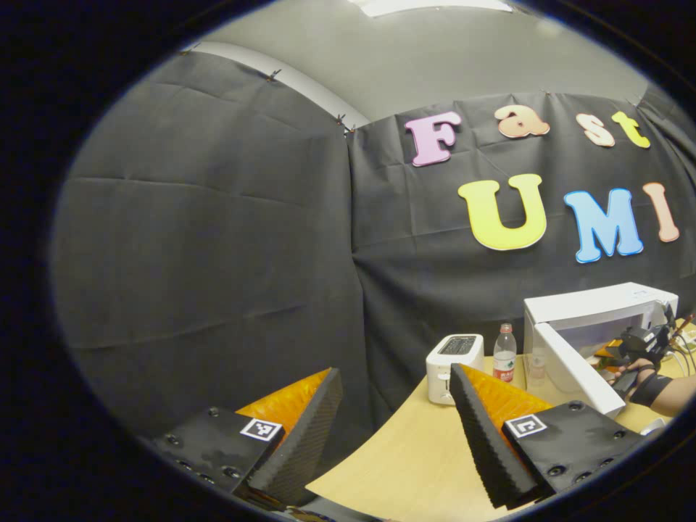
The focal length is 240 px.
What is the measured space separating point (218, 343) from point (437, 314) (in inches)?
31.44

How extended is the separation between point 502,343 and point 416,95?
3027 millimetres

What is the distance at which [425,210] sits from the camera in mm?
939

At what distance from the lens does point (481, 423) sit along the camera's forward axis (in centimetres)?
6.0

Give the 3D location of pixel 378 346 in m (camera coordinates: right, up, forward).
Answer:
(0.127, -0.454, 1.005)

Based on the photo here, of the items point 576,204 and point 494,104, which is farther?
point 494,104

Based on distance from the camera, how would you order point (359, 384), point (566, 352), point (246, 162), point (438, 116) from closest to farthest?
point (566, 352) < point (246, 162) < point (359, 384) < point (438, 116)

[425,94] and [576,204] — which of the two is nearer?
[576,204]

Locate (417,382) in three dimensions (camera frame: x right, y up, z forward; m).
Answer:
(0.292, -0.642, 0.900)

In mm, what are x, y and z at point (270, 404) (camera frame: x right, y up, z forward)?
(-45, -82, 93)

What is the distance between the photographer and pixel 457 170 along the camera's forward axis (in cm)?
89.2

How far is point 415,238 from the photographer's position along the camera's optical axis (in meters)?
0.938

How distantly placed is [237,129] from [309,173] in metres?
0.407

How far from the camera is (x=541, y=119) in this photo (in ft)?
2.058

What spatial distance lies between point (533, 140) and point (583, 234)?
0.555m

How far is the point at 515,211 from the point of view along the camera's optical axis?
72.6 centimetres

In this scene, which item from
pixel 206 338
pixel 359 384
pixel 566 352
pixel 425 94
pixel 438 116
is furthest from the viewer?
pixel 425 94

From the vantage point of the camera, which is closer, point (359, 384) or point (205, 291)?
point (205, 291)

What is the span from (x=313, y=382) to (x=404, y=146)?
1.274m

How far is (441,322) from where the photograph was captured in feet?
2.806

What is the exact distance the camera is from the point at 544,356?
297 millimetres

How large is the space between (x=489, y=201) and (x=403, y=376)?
0.967 m

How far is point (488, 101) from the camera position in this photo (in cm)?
82.5
